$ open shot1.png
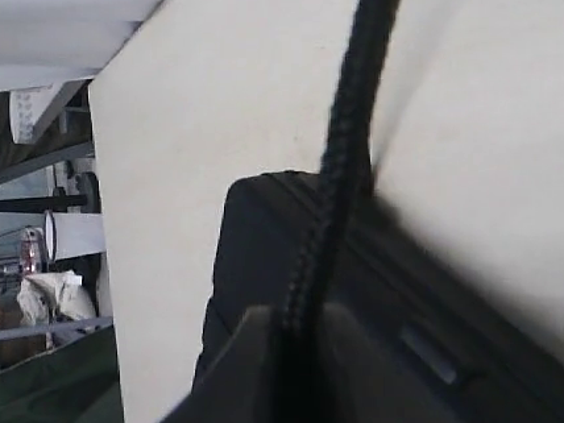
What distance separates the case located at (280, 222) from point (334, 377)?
19.4 cm.
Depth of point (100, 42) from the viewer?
59.8 cm.
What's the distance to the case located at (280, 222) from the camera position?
28.2 cm.
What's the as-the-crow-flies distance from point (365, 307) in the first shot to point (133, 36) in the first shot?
44.2 cm.
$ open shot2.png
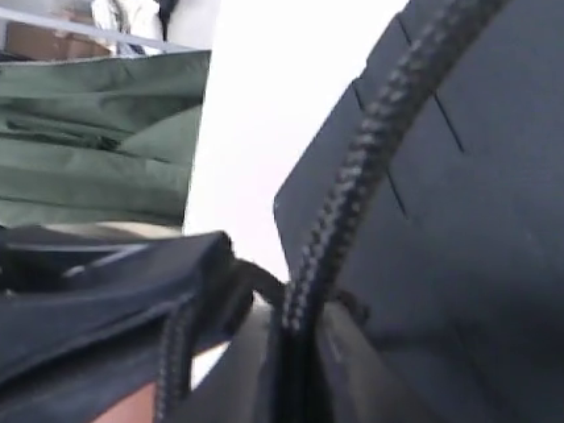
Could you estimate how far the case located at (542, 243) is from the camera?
19.8 cm.
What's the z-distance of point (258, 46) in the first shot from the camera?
39.5 cm.
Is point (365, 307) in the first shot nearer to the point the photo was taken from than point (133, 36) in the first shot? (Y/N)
Y.
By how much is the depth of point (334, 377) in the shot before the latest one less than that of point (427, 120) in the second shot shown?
16.1 cm.
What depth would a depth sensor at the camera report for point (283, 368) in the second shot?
10.5 cm.
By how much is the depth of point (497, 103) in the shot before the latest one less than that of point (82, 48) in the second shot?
327.7 cm.
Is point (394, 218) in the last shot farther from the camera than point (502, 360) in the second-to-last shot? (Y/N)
Y.
